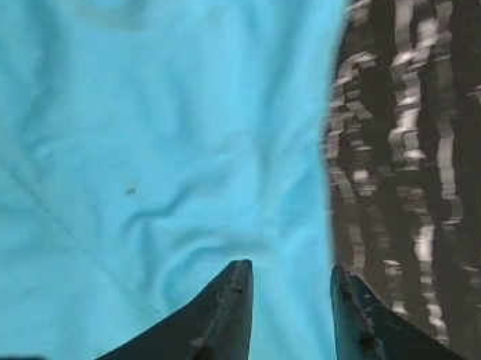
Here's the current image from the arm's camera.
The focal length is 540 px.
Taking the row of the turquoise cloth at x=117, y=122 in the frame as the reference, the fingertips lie below it.
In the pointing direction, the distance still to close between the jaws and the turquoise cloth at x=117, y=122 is 13 centimetres.
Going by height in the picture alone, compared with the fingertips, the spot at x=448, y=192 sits higher.
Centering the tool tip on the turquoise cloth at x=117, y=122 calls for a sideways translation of 9 centimetres to the left.
